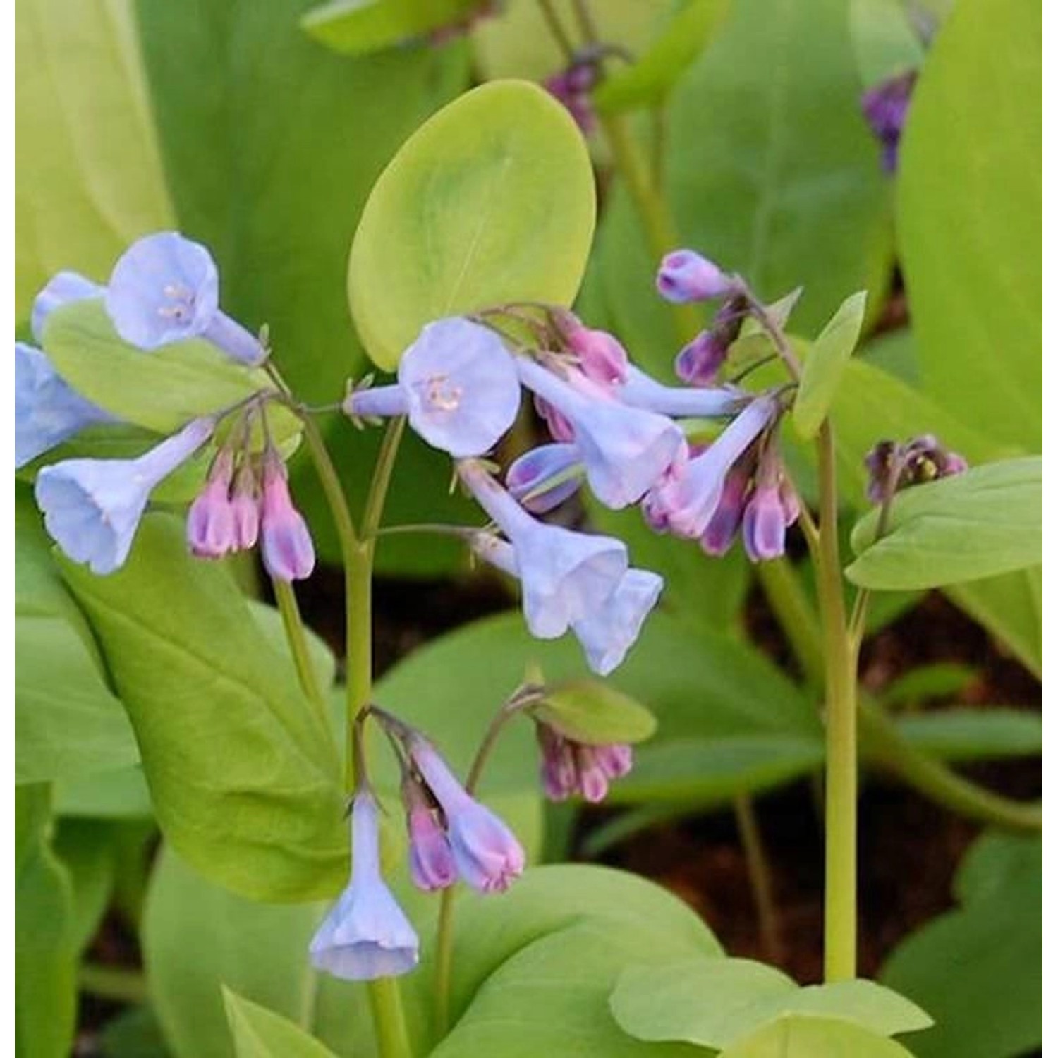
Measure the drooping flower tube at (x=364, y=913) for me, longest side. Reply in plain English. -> The length of the drooping flower tube at (x=364, y=913) is about 2.5 centimetres.
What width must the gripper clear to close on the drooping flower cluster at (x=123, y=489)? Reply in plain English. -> To grasp the drooping flower cluster at (x=123, y=489), the gripper must open about 4.0 centimetres.
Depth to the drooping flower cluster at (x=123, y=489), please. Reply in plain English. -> The camera sees the drooping flower cluster at (x=123, y=489) at a depth of 40.0 centimetres.
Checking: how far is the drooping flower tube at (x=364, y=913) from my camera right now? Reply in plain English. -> The camera's distance to the drooping flower tube at (x=364, y=913) comes out to 42.0 centimetres.
